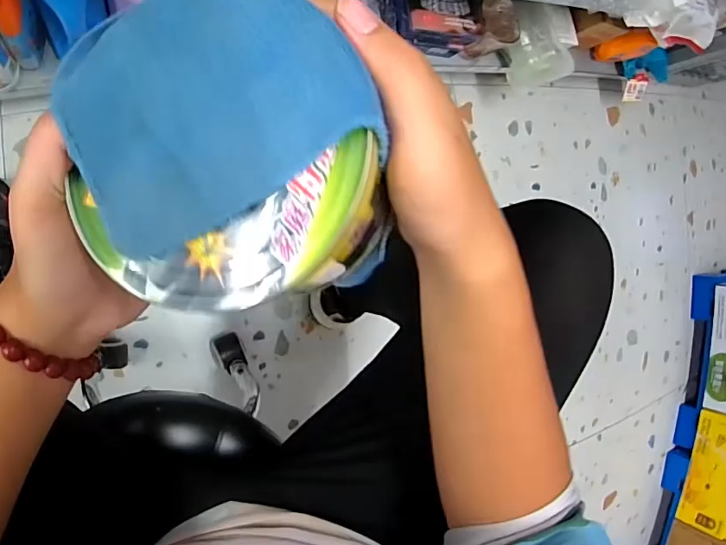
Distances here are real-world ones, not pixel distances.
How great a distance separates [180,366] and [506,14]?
0.77 meters

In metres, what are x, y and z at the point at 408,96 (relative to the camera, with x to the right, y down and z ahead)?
(0.019, -0.063, 0.189)

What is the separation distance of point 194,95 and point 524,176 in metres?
0.93

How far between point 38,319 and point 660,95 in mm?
1449

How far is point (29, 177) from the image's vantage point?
0.606ft

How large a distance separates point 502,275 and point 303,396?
0.67 m

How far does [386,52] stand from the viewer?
7.25 inches

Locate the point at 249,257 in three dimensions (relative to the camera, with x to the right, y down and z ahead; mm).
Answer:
(-41, -5, 190)

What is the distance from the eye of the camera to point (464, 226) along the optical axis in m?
0.23

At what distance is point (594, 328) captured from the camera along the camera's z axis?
1.396 ft

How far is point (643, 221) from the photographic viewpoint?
119.0 centimetres

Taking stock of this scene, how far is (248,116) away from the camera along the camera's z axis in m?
0.18

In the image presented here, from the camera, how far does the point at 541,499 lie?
0.31 m

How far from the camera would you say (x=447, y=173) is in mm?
210

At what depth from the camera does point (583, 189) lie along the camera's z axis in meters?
1.09

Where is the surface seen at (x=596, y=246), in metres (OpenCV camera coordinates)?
(0.202, -0.018, 0.423)
